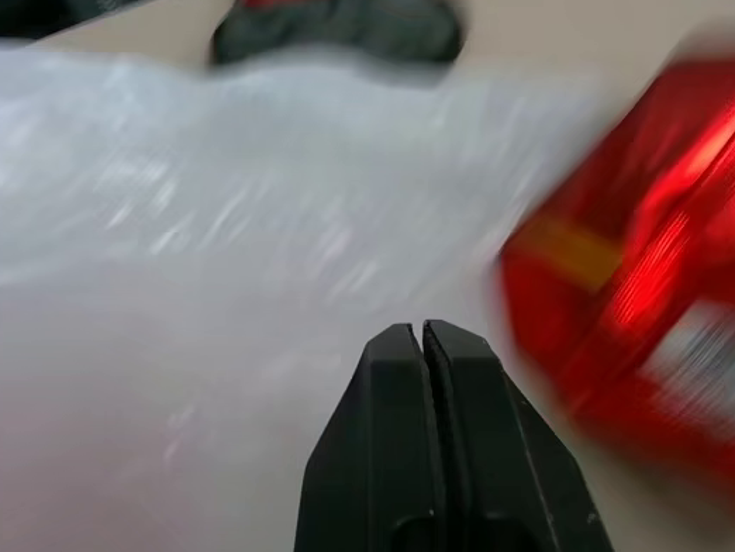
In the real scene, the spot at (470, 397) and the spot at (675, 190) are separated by 161mm, point to point.
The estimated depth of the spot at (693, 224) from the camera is 190mm.
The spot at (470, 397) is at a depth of 69mm.
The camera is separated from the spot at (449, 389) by 71mm.
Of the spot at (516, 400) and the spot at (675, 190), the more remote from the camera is the spot at (675, 190).
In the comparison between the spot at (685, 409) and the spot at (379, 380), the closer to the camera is the spot at (379, 380).
